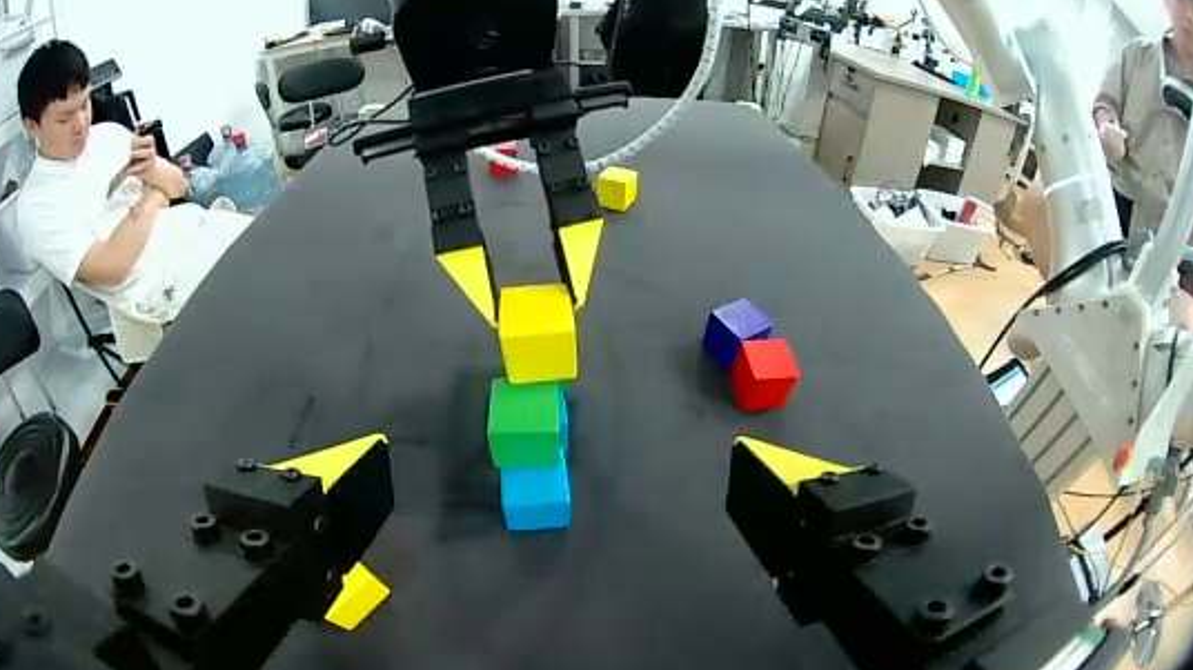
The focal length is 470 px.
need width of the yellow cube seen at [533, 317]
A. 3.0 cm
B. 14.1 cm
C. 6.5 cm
A
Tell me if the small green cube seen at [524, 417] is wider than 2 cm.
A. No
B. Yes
B
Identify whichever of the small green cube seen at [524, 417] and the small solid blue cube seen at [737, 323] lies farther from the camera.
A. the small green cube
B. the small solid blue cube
B
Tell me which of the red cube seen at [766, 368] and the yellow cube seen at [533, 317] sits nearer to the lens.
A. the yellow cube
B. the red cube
A
